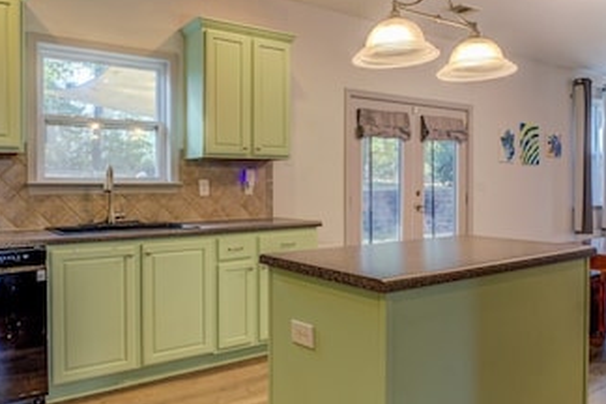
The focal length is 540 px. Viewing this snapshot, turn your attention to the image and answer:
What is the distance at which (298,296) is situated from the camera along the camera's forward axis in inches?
76.8

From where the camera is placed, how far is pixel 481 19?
516 cm

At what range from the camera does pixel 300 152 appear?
464 cm

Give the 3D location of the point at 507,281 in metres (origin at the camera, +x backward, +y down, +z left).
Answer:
(-2.03, 0.29, -0.73)

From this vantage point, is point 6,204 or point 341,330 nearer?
point 341,330

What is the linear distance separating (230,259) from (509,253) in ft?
6.23

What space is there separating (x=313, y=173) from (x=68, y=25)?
2239 mm

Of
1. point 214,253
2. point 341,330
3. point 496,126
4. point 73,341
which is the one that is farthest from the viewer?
point 496,126

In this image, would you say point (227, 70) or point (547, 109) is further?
point (547, 109)

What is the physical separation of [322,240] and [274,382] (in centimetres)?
270

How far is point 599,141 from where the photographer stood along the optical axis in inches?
303

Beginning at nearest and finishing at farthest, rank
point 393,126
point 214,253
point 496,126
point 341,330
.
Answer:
point 341,330 → point 214,253 → point 393,126 → point 496,126

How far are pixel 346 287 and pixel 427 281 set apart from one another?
248mm

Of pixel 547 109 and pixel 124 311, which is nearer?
pixel 124 311

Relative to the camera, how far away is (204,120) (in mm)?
3736

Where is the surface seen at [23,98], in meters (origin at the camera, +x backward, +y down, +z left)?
(-3.09, -0.61, 1.65)

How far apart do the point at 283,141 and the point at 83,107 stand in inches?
57.1

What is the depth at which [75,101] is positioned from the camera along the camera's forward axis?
3561 millimetres

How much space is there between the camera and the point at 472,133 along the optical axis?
6.13 metres

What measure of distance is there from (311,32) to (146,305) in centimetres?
277

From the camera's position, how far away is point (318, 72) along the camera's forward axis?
479 cm

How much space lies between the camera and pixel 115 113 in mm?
3724

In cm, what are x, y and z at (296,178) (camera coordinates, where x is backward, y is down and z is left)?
(-461, -19, 7)
